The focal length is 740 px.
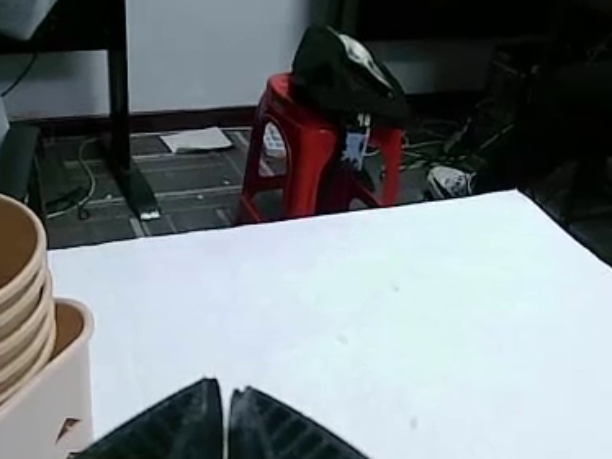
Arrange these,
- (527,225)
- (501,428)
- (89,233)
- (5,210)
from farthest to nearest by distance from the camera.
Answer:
(89,233) > (527,225) > (501,428) > (5,210)

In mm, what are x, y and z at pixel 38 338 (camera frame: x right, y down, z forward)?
(-76, 31, 204)

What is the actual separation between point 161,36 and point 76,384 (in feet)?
5.56

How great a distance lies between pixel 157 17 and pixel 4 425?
1.71 metres

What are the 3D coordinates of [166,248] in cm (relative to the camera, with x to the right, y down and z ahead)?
(-9.6, 1.3, 50.6)

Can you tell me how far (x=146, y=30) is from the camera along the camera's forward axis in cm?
179.4

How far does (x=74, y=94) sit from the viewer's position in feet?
5.87

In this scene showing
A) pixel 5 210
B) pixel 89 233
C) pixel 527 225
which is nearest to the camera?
pixel 5 210

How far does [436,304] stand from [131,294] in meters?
0.19

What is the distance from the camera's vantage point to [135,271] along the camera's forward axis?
1.588ft

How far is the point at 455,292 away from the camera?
0.49 m

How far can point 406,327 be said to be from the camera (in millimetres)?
459

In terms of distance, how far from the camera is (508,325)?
46.6cm

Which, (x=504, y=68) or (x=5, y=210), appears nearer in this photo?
(x=5, y=210)

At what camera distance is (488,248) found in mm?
531

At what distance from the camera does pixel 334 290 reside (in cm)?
48.3

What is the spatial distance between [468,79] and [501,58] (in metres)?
0.45

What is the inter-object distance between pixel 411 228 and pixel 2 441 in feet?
1.27

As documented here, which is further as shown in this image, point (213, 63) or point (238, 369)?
point (213, 63)

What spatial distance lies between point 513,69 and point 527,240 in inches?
44.60

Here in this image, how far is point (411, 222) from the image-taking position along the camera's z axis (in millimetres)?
552

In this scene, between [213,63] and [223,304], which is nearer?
[223,304]

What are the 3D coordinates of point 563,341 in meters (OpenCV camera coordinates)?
(0.154, 0.068, 0.458)
